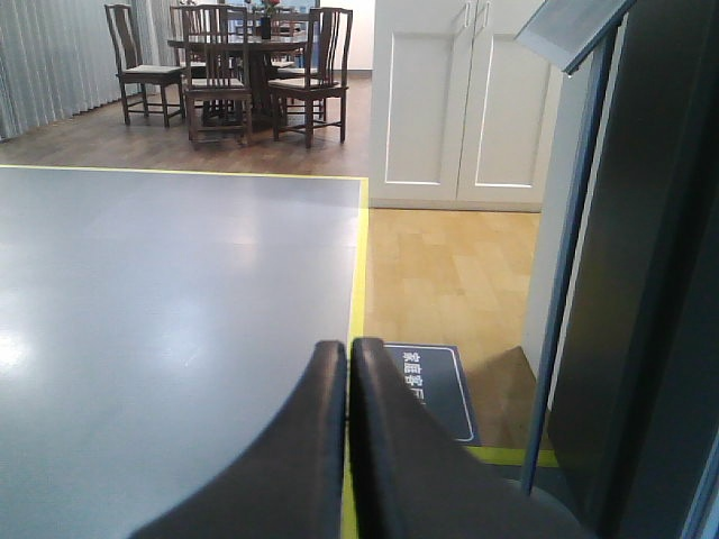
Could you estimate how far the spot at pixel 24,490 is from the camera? 1.26 m
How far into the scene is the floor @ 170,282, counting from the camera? 2.16 m
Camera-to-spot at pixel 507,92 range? 2.78 m
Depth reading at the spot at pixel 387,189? 3.06 m
